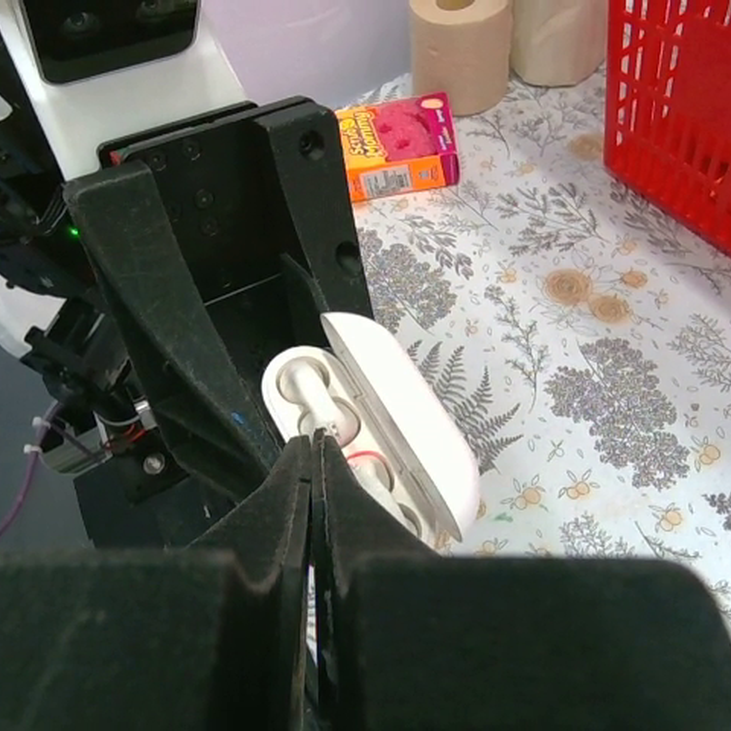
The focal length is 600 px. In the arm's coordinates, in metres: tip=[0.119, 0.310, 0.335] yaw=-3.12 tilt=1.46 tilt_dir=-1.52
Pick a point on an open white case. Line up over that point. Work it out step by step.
Open white case: at (402, 399)
Spot straight below the gripper: (425, 648)
Error right in the image ≈ 0.023 m, ignoring height (the point only appears left of the landing spot because of the viewpoint)
Error up in the image ≈ 0.006 m
Image right, in the arm's axes = (cos(yaw), sin(yaw)) = (cos(-3.12), sin(-3.12)) = (-1.000, -0.022)
Image up, in the arm's axes = (-sin(yaw), cos(yaw)) = (0.022, -1.000)
Move = error right × image right + error up × image up = 0.023 × (-1.000, -0.022) + 0.006 × (0.022, -1.000) = (-0.023, -0.007) m
New position = tip + move = (0.119, 0.310) + (-0.023, -0.007) = (0.096, 0.303) m
Distance to move = √((-0.023)² + (-0.007)²) = 0.024 m
Lined up before moving (within 0.02 m)? 0.024 ≥ 0.02, so no
